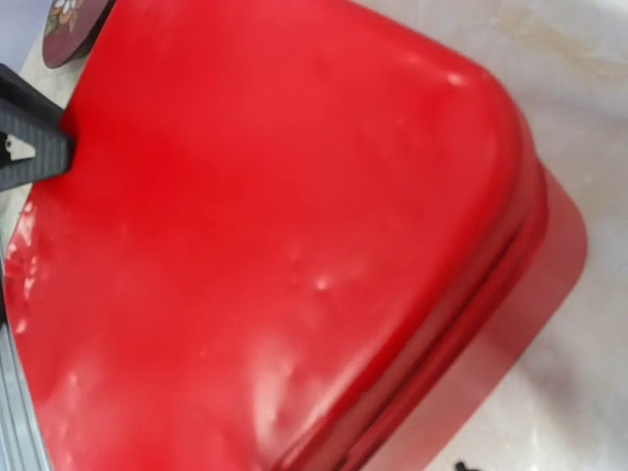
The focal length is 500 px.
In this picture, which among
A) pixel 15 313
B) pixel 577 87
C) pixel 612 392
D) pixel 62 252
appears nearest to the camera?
pixel 612 392

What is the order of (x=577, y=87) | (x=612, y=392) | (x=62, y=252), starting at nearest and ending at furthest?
(x=612, y=392) < (x=577, y=87) < (x=62, y=252)

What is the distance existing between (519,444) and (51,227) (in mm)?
189

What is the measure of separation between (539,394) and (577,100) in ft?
0.295

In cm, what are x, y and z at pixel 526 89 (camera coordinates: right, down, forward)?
(7.1, -4.8, 15.3)

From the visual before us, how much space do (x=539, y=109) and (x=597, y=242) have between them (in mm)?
47

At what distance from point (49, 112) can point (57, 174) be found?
49 millimetres

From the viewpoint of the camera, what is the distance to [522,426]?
13.5 centimetres

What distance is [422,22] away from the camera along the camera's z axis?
0.602ft

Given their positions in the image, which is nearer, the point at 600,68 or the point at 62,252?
the point at 600,68

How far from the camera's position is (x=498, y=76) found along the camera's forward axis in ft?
0.524

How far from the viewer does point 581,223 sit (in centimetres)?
12.8

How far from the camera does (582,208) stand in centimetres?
13.6

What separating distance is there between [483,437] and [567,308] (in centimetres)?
4.6

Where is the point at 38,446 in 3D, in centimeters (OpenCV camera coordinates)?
(-20.0, 15.6, 32.7)

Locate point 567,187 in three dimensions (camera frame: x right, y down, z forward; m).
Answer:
(0.077, -0.014, 0.140)

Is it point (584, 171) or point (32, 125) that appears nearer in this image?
point (584, 171)

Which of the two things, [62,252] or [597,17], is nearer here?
[597,17]

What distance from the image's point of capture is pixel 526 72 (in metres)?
0.153

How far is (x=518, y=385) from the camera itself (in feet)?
0.454

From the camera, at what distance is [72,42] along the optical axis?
383mm

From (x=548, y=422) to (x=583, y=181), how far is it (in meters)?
0.071

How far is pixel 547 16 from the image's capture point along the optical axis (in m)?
0.151
